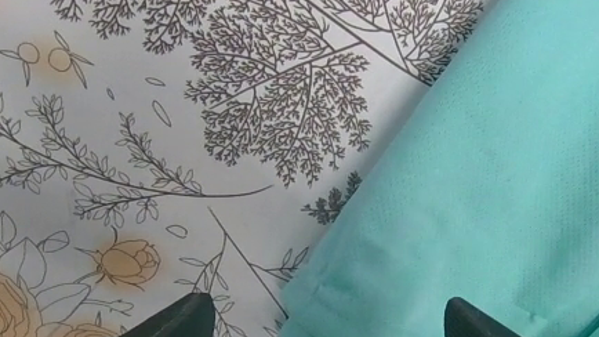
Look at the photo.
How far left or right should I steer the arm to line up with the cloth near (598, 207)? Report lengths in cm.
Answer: 10.1 centimetres right
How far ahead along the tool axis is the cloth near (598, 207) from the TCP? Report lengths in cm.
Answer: 5.7 centimetres
